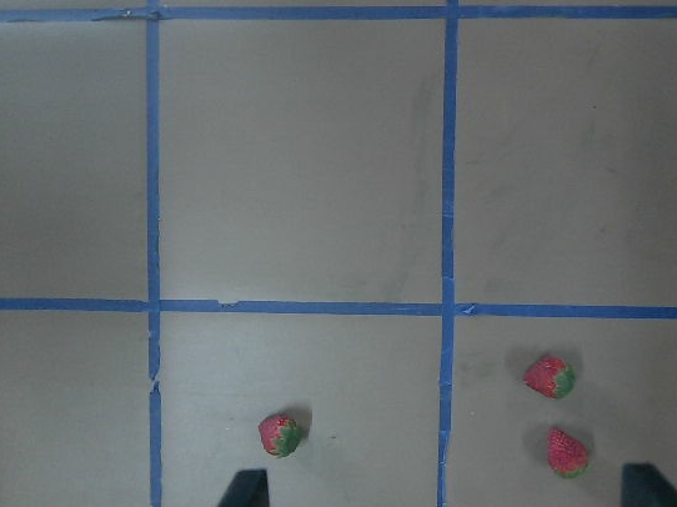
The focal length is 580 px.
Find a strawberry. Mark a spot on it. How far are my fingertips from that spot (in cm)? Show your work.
Where the fingertips would meet: at (441, 480), depth ≈ 16.0 cm
Strawberry: at (550, 376), depth ≈ 45.0 cm
Ahead = object depth - fingertip depth = 45.0 - 16.0 = 29.0 cm
Right of the fingertips ≈ 10.6 cm
Down from the fingertips ≈ 2.4 cm
Total distance = √(ahead² + right² + down²) = √(29.0² + 10.6² + 2.4²) = 31.0 cm
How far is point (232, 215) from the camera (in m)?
0.476
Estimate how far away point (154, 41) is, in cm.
46.8
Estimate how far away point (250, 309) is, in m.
0.481
